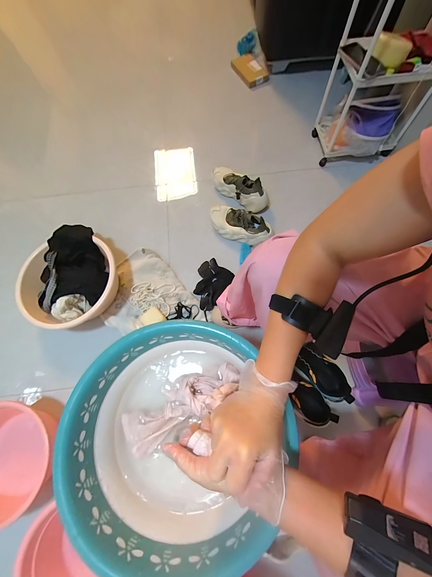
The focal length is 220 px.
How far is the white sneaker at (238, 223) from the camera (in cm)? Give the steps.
Edges: (210, 218), (273, 234)
Real span parallel to the image plane ≈ 24.1 cm
Span in pixels = √((273 - 210)² + (234 - 218)²) = 65 px
Distance = focal length · real span / span in pixels = 220 · 24.1 / 65 = 81.6 cm
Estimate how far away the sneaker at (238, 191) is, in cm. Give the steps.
Edges: (214, 183), (268, 199)
Real span parallel to the image plane ≈ 22.6 cm
Span in pixels = √((268 - 214)² + (199 - 183)²) = 56 px
Distance = focal length · real span / span in pixels = 220 · 22.6 / 56 = 88.8 cm
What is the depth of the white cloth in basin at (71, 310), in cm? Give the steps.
Edges: (51, 307), (91, 307)
Real span parallel to the image plane ≈ 13.0 cm
Span in pixels = 91 - 51 = 40 px
Distance = focal length · real span / span in pixels = 220 · 13.0 / 40 = 71.5 cm
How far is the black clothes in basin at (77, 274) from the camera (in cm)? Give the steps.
Edges: (90, 228), (90, 306)
Real span parallel to the image plane ≈ 26.3 cm
Span in pixels = 306 - 228 = 78 px
Distance = focal length · real span / span in pixels = 220 · 26.3 / 78 = 74.2 cm
